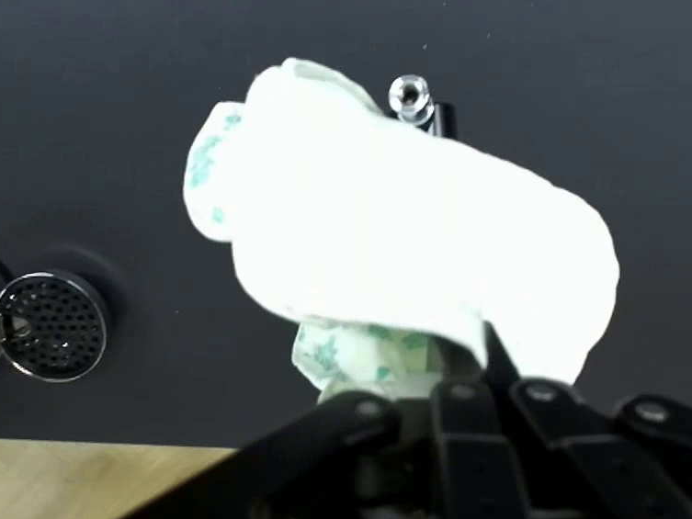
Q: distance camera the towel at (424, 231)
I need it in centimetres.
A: About 15.5 centimetres from the camera.
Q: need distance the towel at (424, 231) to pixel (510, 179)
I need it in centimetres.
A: That's roughly 2.5 centimetres.
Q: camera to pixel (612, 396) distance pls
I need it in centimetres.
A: Roughly 56.9 centimetres from the viewpoint.
